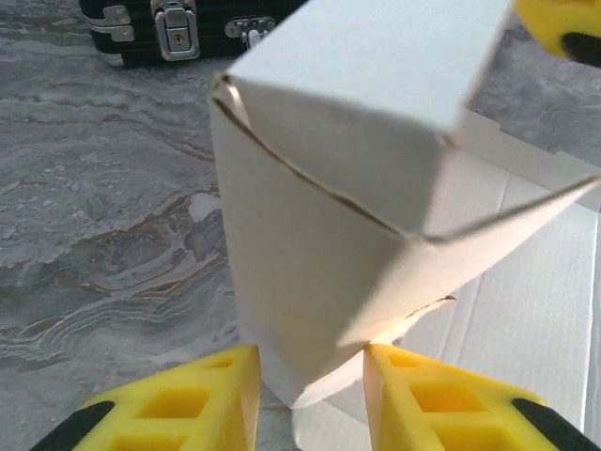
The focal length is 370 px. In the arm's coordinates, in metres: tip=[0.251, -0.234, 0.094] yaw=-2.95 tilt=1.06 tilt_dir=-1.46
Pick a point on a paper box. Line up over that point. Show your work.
Paper box: at (334, 117)
Spot straight below the gripper: (310, 364)
Offset right in the image: about -0.007 m, after correcting for the viewing angle (in raw pixels, the point is right of the landing spot)
Offset up in the image: about 0.013 m
Image right, in the arm's axes = (cos(yaw), sin(yaw)) = (cos(-2.95), sin(-2.95)) = (-0.982, -0.190)
Image up, in the arm's axes = (-sin(yaw), cos(yaw)) = (0.190, -0.982)
Move = offset right * image right + offset up * image up = -0.007 * (-0.982, -0.190) + 0.013 * (0.190, -0.982) = (0.009, -0.011) m
Goal = tip + move = (0.251, -0.234) + (0.009, -0.011) = (0.260, -0.245) m
Distance to move = sqrt(0.009^2 + (-0.011)^2) = 0.014 m
Lined up already (within 0.02 m)? 0.014 < 0.02, so yes
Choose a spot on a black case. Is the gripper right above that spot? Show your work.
Black case: at (148, 32)
Spot straight below the gripper: (310, 364)
Offset right in the image: about -0.100 m
Offset up in the image: about 0.210 m
Image right, in the arm's axes = (cos(yaw), sin(yaw)) = (cos(-2.95), sin(-2.95)) = (-0.982, -0.190)
Image up, in the arm's axes = (-sin(yaw), cos(yaw)) = (0.190, -0.982)
Move = offset right * image right + offset up * image up = -0.100 * (-0.982, -0.190) + 0.210 * (0.190, -0.982) = (0.138, -0.187) m
Goal = tip + move = (0.251, -0.234) + (0.138, -0.187) = (0.389, -0.421) m
Distance to move = sqrt(0.138^2 + (-0.187)^2) = 0.232 m
Lined up (within 0.02 m)? 0.232 >= 0.02, so no
